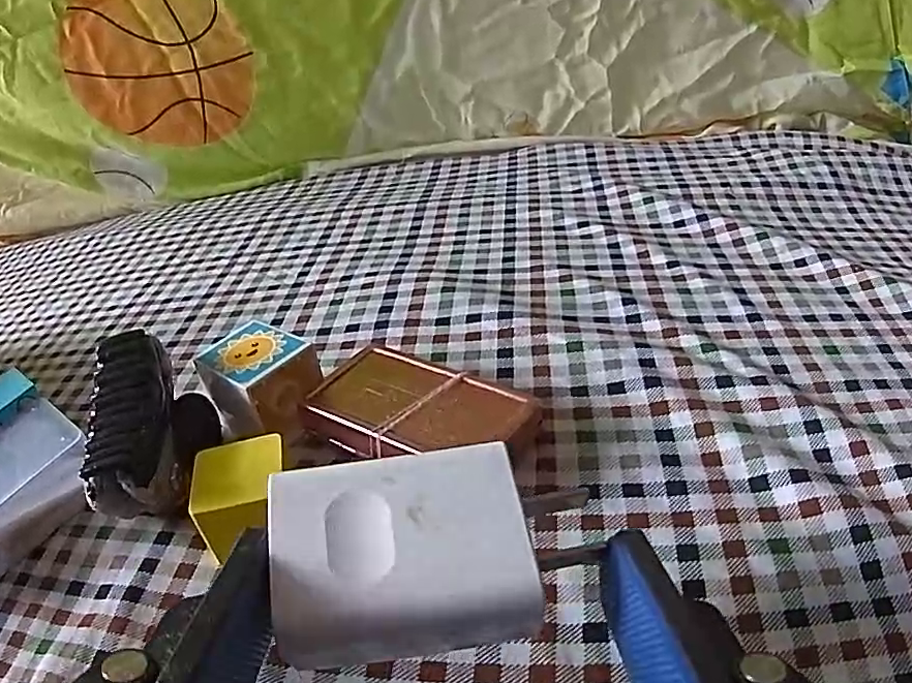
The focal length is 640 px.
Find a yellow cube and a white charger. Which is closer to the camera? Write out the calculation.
Yellow cube: at (236, 491), depth ≈ 17.4 cm
White charger: at (401, 544), depth ≈ 10.7 cm
Compare the depths: 10.7 < 17.4
Closer: white charger
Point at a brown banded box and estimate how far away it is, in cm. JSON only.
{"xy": [421, 404], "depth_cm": 20.5}
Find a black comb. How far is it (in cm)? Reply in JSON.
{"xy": [126, 417], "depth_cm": 18.4}
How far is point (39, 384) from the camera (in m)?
0.289
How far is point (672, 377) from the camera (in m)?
0.221
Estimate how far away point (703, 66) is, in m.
0.399
